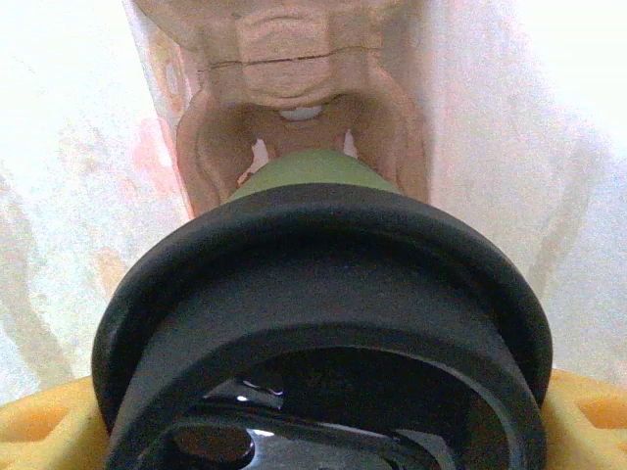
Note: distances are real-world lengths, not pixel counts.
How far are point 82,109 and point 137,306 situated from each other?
0.581 ft

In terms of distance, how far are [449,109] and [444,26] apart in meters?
0.039

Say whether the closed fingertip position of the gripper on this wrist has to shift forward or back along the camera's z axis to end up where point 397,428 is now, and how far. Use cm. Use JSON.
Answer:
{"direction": "back", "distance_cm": 2.4}

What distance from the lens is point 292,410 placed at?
0.066m

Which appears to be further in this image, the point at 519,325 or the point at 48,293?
the point at 48,293

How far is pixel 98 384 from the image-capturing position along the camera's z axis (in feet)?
0.235

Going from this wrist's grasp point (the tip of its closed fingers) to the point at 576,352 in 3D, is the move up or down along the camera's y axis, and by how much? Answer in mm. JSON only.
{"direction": "down", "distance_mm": 56}

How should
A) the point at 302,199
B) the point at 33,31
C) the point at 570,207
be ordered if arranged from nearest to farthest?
the point at 302,199 → the point at 33,31 → the point at 570,207

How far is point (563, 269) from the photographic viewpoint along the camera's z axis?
25.3cm

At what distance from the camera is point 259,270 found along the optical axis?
0.189ft

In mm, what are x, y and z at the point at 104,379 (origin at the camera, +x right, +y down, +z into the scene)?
(-39, 27, 70)

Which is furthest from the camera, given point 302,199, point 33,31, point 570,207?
point 570,207

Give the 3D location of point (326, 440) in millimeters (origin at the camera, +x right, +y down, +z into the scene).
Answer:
(2, 36, 67)

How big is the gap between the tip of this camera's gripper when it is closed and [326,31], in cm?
12.9

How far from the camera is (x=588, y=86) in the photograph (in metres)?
0.194

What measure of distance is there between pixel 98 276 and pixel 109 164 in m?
0.079

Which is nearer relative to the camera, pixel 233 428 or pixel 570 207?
pixel 233 428

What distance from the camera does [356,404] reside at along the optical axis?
0.217 ft

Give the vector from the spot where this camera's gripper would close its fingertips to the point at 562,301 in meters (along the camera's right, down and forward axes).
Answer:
(0.173, 0.011, 0.174)

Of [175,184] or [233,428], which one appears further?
[175,184]

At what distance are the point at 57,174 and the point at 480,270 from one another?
0.233 m

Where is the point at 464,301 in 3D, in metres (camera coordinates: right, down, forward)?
(0.024, 0.011, 0.062)

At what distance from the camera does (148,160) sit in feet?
0.690

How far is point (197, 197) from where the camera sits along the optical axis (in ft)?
0.557

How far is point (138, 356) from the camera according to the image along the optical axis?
0.070 metres

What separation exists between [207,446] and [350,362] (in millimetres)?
33

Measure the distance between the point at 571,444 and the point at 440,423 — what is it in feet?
0.067
